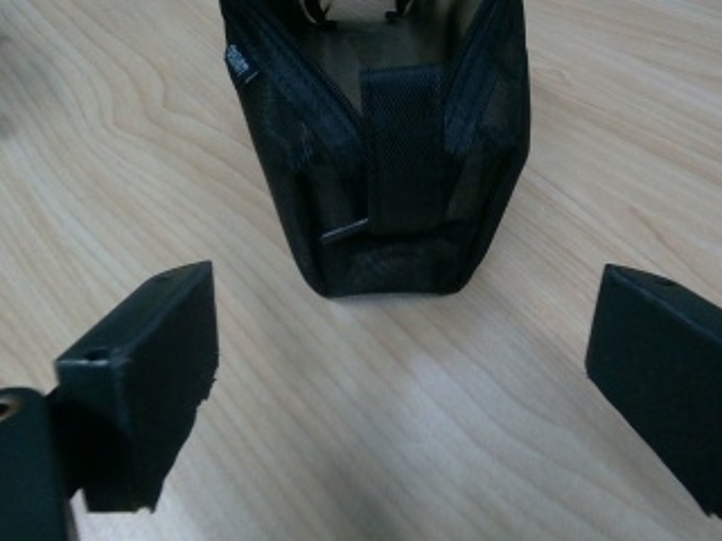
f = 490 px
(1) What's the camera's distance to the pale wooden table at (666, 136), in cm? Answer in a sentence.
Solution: The pale wooden table at (666, 136) is at a depth of 22.5 cm.
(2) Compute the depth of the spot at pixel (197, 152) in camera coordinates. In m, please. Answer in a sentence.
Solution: In camera coordinates, the spot at pixel (197, 152) has a depth of 0.220 m.
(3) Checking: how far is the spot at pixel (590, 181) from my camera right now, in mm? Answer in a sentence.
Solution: From the viewpoint of this photo, the spot at pixel (590, 181) is 207 mm away.
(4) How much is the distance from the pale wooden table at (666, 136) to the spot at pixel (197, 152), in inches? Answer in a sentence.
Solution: Going straight from the pale wooden table at (666, 136) to the spot at pixel (197, 152) covers 8.4 in.
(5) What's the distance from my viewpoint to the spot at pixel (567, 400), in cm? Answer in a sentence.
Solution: The spot at pixel (567, 400) appears at a camera distance of 14.9 cm.
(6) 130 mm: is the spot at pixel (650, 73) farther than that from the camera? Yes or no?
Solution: yes
